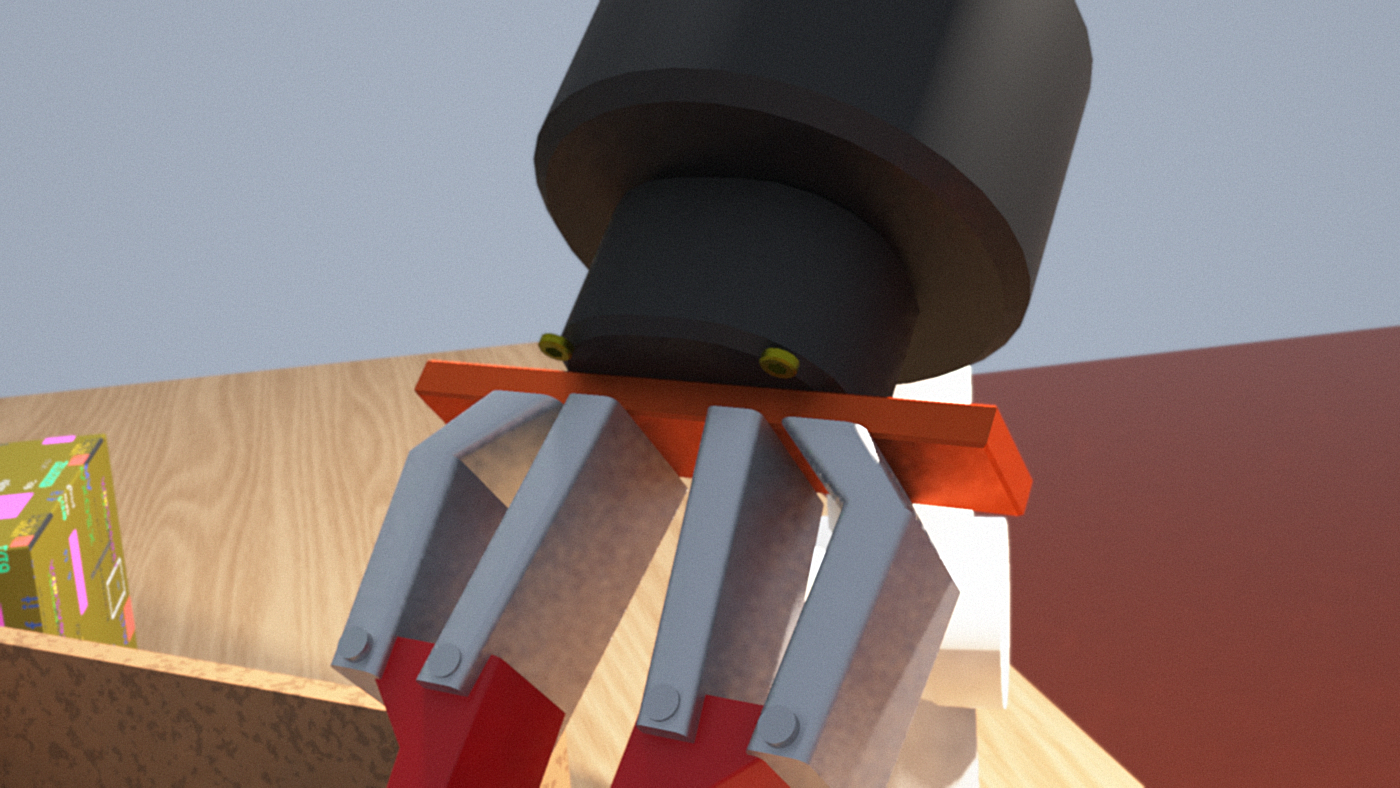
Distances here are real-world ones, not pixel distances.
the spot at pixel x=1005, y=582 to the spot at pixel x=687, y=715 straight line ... 46.3 cm
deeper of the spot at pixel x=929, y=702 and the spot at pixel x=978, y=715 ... The spot at pixel x=978, y=715
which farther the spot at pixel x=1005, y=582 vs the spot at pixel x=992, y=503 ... The spot at pixel x=1005, y=582
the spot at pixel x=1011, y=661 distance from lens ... 311.6 cm
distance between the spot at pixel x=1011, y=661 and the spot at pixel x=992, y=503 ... 299.4 cm
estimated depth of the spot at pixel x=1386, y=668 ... 298.6 cm
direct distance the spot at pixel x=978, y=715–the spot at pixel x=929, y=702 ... 26.1 cm
